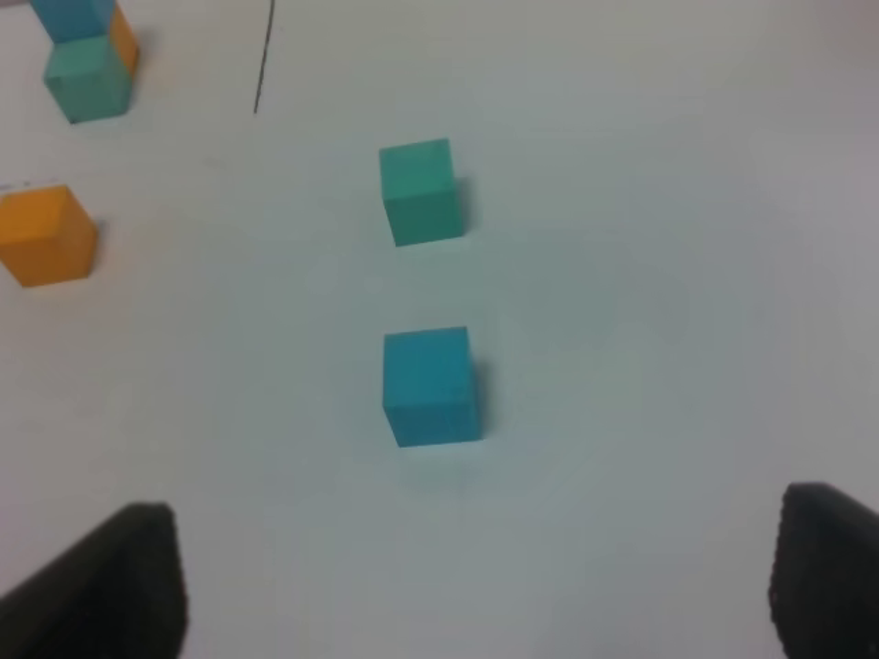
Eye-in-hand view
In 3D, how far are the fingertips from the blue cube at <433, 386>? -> 251 mm.
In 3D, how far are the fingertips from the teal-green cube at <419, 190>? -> 353 mm.
